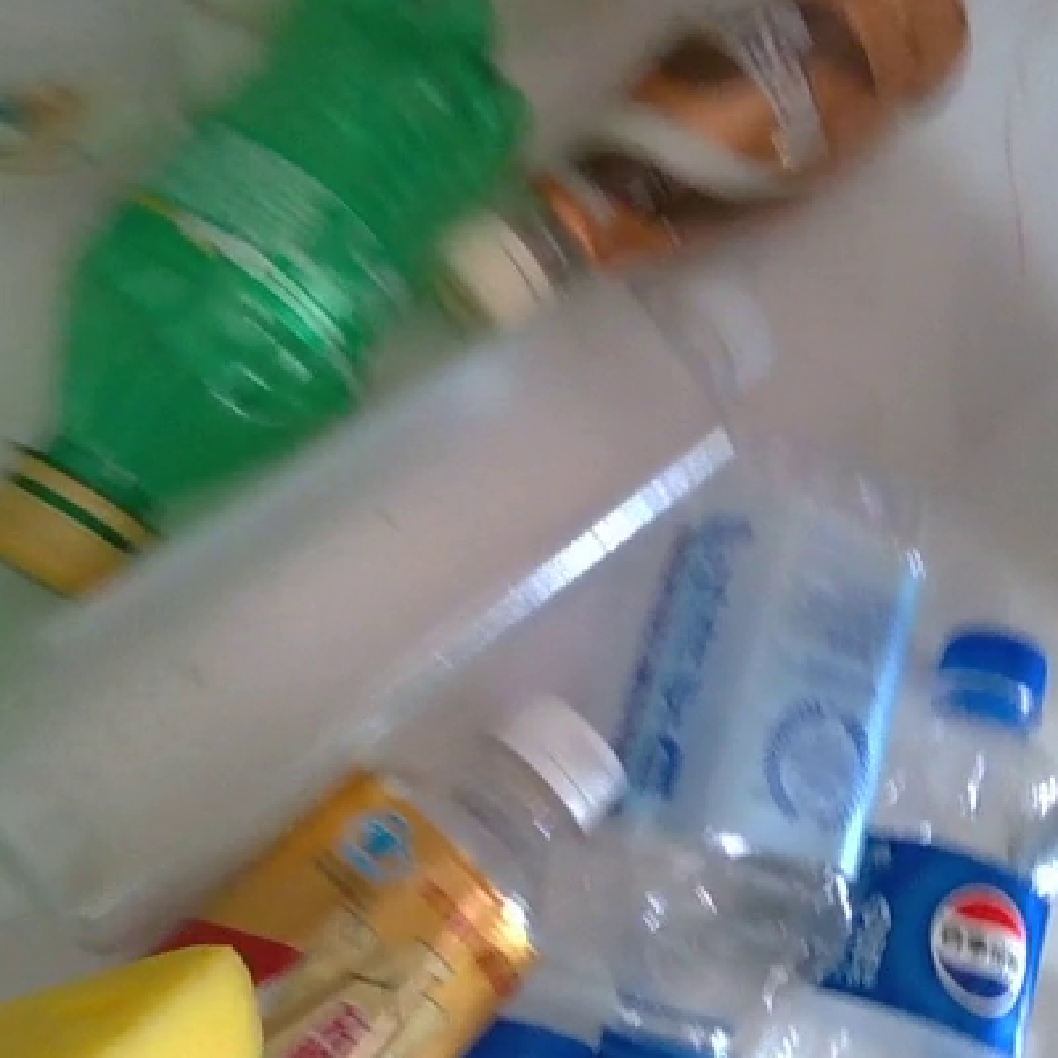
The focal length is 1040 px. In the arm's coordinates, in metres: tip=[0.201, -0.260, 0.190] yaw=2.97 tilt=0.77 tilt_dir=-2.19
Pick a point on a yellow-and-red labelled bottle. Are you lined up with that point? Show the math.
Yellow-and-red labelled bottle: pixel (382, 924)
Spot straight below the gripper: (440, 925)
Offset right in the image ~ -0.011 m
Offset up in the image ~ 0.000 m
Image right, in the arm's axes = (cos(yaw), sin(yaw)) = (cos(2.97), sin(2.97)) = (-0.985, 0.171)
Image up, in the arm's axes = (-sin(yaw), cos(yaw)) = (-0.171, -0.985)
Move = offset right * image right + offset up * image up = -0.011 * (-0.985, 0.171) + 0.000 * (-0.171, -0.985) = (0.011, -0.002) m
New position = tip + move = (0.201, -0.260) + (0.011, -0.002) = (0.212, -0.262) m
Length of the move = sqrt(0.011**2 + (-0.002)**2) = 0.011 m
Lined up (within 0.02 m)? 0.011 < 0.02, so yes
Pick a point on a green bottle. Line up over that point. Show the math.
Green bottle: pixel (236, 294)
Spot straight below the gripper: (440, 925)
Offset right in the image ~ -0.045 m
Offset up in the image ~ 0.120 m
Image right, in the arm's axes = (cos(yaw), sin(yaw)) = (cos(2.97), sin(2.97)) = (-0.985, 0.171)
Image up, in the arm's axes = (-sin(yaw), cos(yaw)) = (-0.171, -0.985)
Move = offset right * image right + offset up * image up = -0.045 * (-0.985, 0.171) + 0.120 * (-0.171, -0.985) = (0.024, -0.126) m
New position = tip + move = (0.201, -0.260) + (0.024, -0.126) = (0.225, -0.386) m
Length of the move = sqrt(0.024**2 + (-0.126)**2) = 0.128 m
Lined up to begin with (within 0.02 m)? 0.128 >= 0.02, so no
